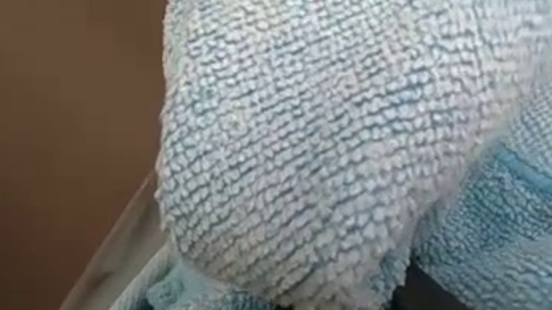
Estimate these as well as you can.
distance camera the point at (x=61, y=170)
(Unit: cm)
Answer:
24.0 cm
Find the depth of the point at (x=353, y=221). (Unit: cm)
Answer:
7.5 cm
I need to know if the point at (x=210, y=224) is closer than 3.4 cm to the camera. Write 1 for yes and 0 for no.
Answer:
0
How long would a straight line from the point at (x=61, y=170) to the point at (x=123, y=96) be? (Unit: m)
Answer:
0.044 m
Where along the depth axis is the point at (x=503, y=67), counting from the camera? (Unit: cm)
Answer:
8.2 cm
